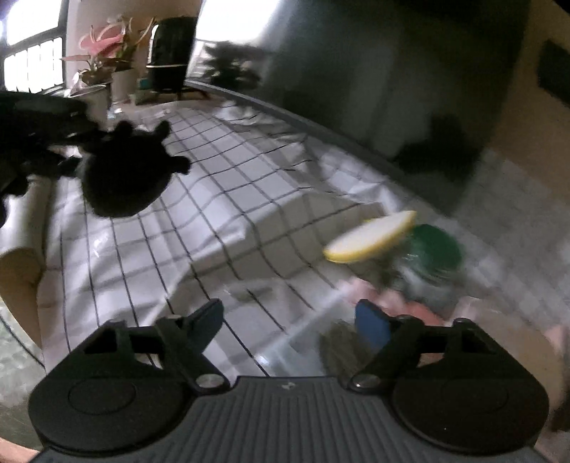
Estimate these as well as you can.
Along the camera's viewing axis, the surface at (231, 323) is 23 centimetres out.
The distance between the lens and the round yellow-rimmed sponge at (371, 237) is 26 centimetres.
Comparing the toy at (125, 175) with the green-lidded jar at (433, 249), the nearer to the camera is the toy.
The front-to-back separation from the surface at (286, 165) back to the surface at (241, 83) is 10 centimetres.
Between the surface at (373, 91) and the surface at (103, 106), the one closer to the camera is the surface at (373, 91).
